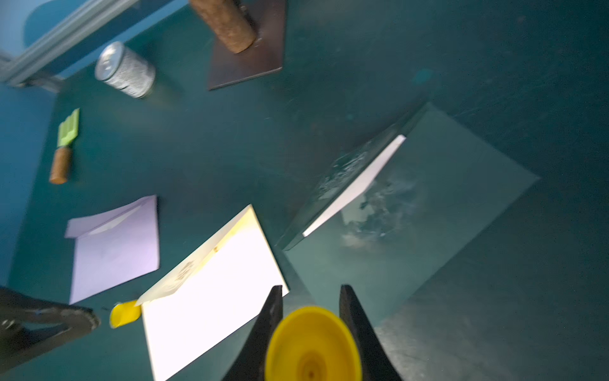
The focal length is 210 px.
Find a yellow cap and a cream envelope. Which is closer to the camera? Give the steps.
Yellow cap: pixel (125, 312), depth: about 30.4 cm
Cream envelope: pixel (210, 295), depth: about 27.6 cm
Comparison: 27.6 < 30.4
Answer: cream envelope
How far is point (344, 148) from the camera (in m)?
0.253
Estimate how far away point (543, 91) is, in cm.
19.5
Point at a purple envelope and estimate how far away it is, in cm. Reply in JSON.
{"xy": [117, 236], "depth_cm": 37.1}
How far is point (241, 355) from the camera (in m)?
0.068
